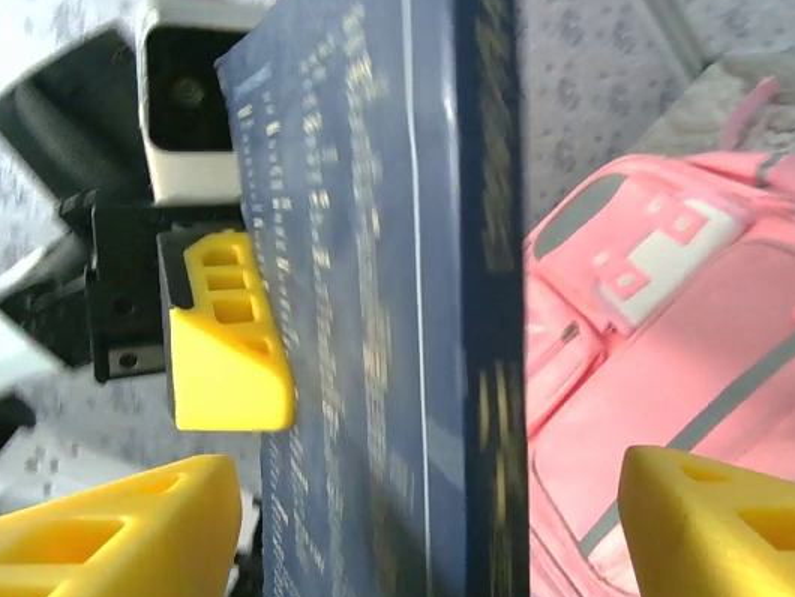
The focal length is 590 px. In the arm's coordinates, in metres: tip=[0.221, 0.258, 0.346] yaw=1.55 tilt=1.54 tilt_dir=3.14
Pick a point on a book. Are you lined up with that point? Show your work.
Book: pixel (390, 272)
Spot straight below the gripper: (428, 478)
Gap right in the image ≈ 0.019 m (measured parallel to the ground, though from here the point appears left of the landing spot)
Gap up in the image ≈ -0.001 m
Image right, in the arm's axes = (cos(yaw), sin(yaw)) = (cos(1.55), sin(1.55)) = (0.021, 1.000)
Image up, in the arm's axes = (-sin(yaw), cos(yaw)) = (-1.000, 0.021)
Move = gap right × image right + gap up × image up = 0.019 × (0.021, 1.000) + (-0.001) × (-1.000, 0.021) = (0.001, 0.019) m
Target = tip + move = (0.221, 0.258) + (0.001, 0.019) = (0.222, 0.277) m
Length of the move = √(0.001² + 0.019²) = 0.019 m
Lined up (within 0.02 m)? 0.019 < 0.02, so yes
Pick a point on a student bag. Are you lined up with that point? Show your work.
Student bag: pixel (720, 347)
Spot straight below the gripper: (428, 478)
Gap right in the image ≈ 0.056 m
Gap up in the image ≈ 0.209 m
Image right, in the arm's axes = (cos(yaw), sin(yaw)) = (cos(1.55), sin(1.55)) = (0.021, 1.000)
Image up, in the arm's axes = (-sin(yaw), cos(yaw)) = (-1.000, 0.021)
Move = gap right × image right + gap up × image up = 0.056 × (0.021, 1.000) + 0.209 × (-1.000, 0.021) = (-0.208, 0.060) m
Target = tip + move = (0.221, 0.258) + (-0.208, 0.060) = (0.013, 0.318) m
Length of the move = √((-0.208)² + 0.060²) = 0.216 m
Lined up (within 0.02 m)? 0.216 ≥ 0.02, so no
